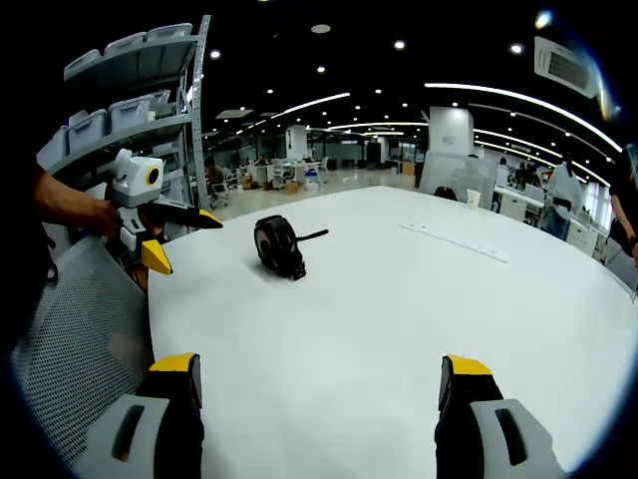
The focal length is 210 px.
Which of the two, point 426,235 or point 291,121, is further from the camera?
point 291,121

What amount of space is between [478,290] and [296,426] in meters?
0.314

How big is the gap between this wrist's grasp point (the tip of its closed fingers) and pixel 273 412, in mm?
86

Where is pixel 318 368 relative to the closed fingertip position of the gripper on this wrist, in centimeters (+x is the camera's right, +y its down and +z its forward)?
(-0.8, 4.8, 5.7)

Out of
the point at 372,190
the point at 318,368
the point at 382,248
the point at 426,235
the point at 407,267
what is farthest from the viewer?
the point at 372,190

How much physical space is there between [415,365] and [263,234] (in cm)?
28.5

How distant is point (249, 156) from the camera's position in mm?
5322

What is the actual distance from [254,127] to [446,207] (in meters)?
6.092

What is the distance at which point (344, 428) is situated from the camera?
12.6 centimetres

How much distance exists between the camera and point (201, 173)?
91.7 centimetres

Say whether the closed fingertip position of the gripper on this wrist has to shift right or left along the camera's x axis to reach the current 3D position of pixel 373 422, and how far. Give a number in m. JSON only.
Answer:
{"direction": "right", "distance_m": 0.037}

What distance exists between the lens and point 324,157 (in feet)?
17.292

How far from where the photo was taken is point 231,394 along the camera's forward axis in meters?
0.151

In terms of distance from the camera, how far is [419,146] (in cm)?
487.5

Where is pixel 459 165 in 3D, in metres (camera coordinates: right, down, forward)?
(0.789, -0.518, 0.954)

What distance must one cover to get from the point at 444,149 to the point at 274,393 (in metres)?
5.116

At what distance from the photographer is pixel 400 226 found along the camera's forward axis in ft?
1.714

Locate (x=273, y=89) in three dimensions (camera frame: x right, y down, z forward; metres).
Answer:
(-1.069, -3.612, 3.477)

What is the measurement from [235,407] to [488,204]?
1.233 m

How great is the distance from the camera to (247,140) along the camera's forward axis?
5163 millimetres

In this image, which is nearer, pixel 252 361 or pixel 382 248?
pixel 252 361

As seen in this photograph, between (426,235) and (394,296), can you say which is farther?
(426,235)

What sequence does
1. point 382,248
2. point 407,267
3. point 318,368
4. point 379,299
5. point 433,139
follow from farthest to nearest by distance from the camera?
point 433,139, point 382,248, point 407,267, point 379,299, point 318,368

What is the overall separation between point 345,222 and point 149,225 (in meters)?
0.457

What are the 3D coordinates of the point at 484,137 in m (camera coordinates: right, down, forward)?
(4.746, -3.435, 4.064)

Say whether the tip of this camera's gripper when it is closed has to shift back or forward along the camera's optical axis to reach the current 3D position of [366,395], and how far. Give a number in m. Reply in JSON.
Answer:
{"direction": "forward", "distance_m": 0.027}

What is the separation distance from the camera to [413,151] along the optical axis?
4.967m
